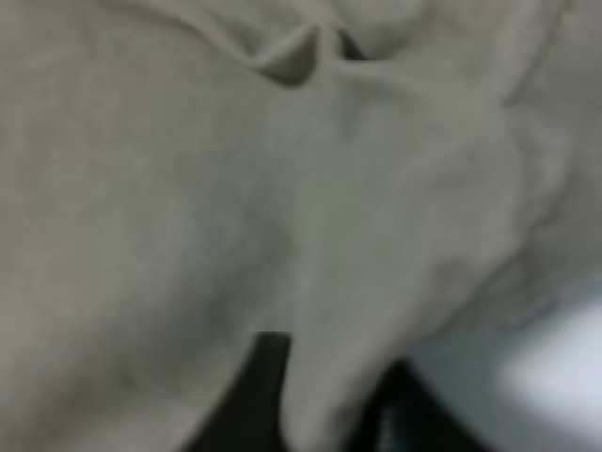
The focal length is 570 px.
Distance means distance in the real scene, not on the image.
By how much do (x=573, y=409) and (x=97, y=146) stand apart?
0.387ft

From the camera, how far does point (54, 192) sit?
0.135 metres

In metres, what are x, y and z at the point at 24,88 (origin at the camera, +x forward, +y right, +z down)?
(0.138, -0.066, -0.033)

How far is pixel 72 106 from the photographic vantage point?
13.8 centimetres

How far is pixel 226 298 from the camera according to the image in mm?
129

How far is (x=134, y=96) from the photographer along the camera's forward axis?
0.452 feet

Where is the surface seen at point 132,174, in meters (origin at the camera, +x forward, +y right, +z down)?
(0.135, -0.040, -0.012)

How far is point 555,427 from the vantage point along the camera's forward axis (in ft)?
0.377

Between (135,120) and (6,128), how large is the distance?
1.21 inches

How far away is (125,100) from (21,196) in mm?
33

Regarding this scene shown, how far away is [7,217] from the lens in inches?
5.30

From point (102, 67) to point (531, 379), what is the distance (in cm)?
11.8

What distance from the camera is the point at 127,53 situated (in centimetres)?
13.8

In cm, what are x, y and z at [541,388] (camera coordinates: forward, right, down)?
(11.6, 4.8, 3.2)

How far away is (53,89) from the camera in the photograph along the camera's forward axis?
0.138 m

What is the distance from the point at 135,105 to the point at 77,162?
0.063 ft

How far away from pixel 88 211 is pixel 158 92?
3.2cm

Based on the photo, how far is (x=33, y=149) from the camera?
0.449 feet
